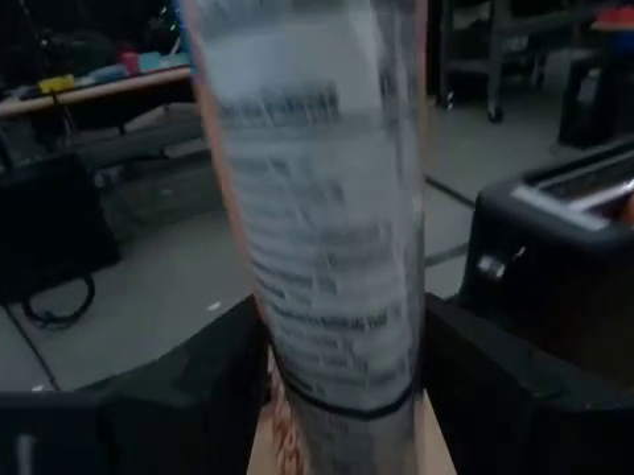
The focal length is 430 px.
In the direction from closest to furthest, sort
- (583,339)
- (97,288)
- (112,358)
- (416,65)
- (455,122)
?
(416,65) → (583,339) → (112,358) → (97,288) → (455,122)

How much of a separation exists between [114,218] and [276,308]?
2.878m

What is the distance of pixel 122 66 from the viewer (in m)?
2.316

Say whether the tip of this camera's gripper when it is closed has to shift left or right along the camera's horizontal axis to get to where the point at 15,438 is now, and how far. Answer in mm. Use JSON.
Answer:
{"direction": "left", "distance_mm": 33}

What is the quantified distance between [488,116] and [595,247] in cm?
362.8

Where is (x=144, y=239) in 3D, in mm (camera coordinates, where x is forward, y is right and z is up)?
(2415, -984, -11)

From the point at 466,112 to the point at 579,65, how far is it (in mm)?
1047

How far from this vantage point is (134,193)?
109.92 inches

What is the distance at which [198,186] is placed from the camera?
2.961 metres

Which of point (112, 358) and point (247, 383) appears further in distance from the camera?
point (112, 358)

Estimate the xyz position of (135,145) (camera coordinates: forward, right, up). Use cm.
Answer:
(240.6, -103.3, 52.2)

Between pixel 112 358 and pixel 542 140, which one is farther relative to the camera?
pixel 542 140

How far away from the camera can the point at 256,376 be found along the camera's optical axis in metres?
0.088

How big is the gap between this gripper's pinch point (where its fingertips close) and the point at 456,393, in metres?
0.034

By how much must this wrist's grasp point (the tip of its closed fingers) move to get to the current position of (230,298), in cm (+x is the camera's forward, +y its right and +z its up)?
(175.3, -38.8, -24.8)

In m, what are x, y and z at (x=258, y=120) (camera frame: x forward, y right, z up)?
(0.065, -0.009, 0.018)

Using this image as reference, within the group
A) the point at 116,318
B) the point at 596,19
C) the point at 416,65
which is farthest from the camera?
the point at 596,19

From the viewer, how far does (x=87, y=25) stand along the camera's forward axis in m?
2.457

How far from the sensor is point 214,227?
8.028ft

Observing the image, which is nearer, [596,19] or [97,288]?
[97,288]

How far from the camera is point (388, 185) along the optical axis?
69mm

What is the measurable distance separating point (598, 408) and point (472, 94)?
4.236 m

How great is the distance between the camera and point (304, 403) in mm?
91

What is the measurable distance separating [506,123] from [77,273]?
123.53 inches

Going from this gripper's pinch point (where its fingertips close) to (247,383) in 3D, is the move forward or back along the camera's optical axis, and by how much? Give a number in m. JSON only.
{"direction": "back", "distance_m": 0.029}

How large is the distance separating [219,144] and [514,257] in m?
0.286

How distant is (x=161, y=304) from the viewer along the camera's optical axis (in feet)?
6.202
